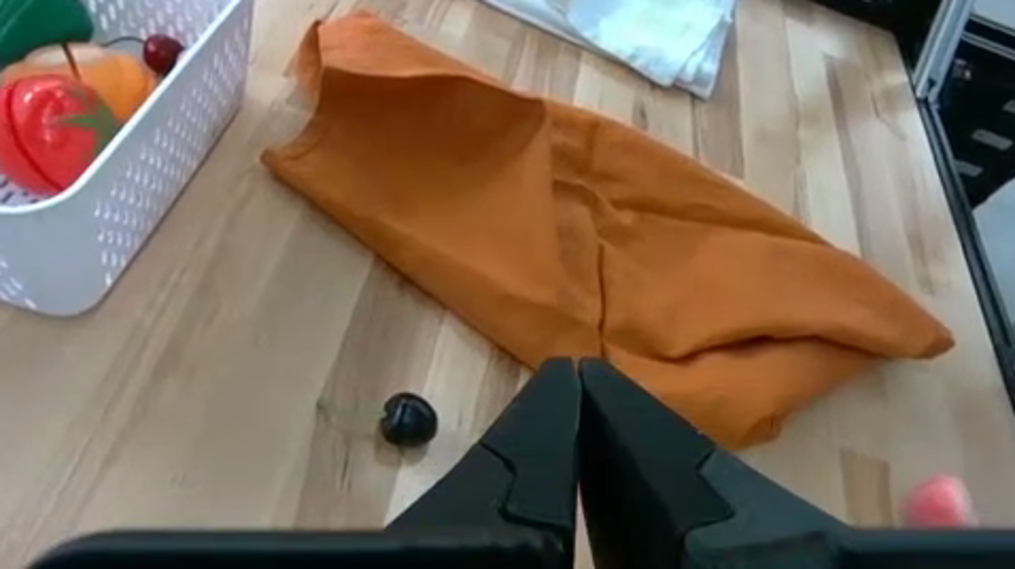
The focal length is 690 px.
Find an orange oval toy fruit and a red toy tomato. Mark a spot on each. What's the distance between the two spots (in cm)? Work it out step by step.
Orange oval toy fruit: pixel (111, 73), depth ≈ 33.5 cm
Red toy tomato: pixel (49, 126), depth ≈ 29.8 cm
Difference in the image plane ≈ 3.4 cm
Depth difference = 33.5 − 29.8 = 3.7 cm
Straight-line distance = √(difference in the image plane² + depth difference²) = √(3.4² + 3.7²) = 5.0 cm
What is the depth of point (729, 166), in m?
0.514
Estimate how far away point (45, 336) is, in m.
0.293
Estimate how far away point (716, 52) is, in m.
0.591
